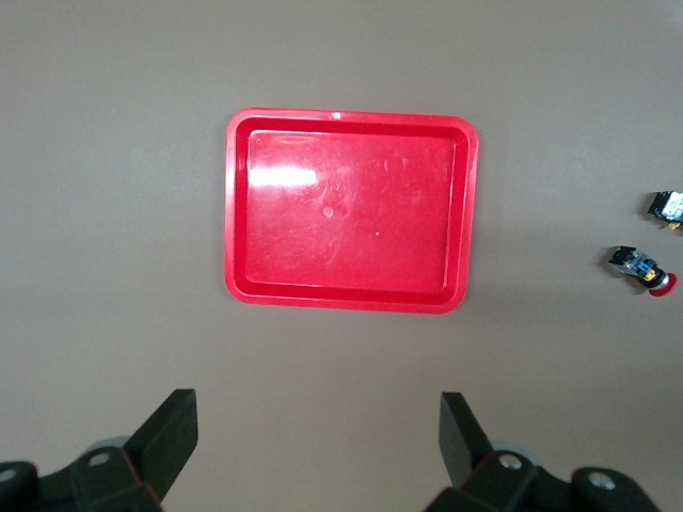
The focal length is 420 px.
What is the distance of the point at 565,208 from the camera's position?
0.578 m

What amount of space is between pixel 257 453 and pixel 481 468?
616 mm

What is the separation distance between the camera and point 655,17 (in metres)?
0.540

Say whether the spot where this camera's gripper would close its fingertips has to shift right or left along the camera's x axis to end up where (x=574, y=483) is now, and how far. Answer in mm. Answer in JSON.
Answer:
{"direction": "right", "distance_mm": 65}

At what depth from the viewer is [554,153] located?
0.567 m

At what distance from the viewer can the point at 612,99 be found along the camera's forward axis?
55.5 centimetres

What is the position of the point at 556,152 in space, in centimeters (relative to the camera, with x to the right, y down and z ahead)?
(29.2, -15.0, 56.7)

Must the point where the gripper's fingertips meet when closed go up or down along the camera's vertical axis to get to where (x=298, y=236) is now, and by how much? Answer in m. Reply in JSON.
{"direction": "up", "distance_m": 0.097}

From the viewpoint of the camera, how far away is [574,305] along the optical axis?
59.8 cm

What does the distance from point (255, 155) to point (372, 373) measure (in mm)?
360

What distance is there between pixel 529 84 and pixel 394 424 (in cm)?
52.3

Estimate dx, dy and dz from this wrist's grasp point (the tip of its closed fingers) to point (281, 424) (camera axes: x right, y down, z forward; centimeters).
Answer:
(-8.7, 18.9, 46.9)

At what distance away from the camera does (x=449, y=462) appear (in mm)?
135

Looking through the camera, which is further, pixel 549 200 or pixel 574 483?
pixel 549 200

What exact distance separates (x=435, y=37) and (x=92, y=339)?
0.658 meters

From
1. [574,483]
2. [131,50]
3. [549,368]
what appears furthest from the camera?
[549,368]

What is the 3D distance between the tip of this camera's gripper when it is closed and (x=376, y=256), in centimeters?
43.5

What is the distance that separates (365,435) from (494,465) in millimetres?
572

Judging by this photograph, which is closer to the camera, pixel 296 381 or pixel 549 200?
pixel 549 200

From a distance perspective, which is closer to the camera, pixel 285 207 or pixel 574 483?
pixel 574 483

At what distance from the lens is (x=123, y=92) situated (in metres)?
0.568

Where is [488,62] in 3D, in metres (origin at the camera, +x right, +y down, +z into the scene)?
(0.192, -0.266, 0.552)

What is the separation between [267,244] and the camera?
0.593m

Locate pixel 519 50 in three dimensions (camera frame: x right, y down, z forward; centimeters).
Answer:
(23.3, -28.1, 54.9)

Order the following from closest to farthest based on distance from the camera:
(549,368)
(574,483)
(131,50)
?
(574,483) → (131,50) → (549,368)

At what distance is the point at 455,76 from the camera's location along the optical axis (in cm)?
55.5

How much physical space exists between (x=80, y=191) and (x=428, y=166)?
496mm
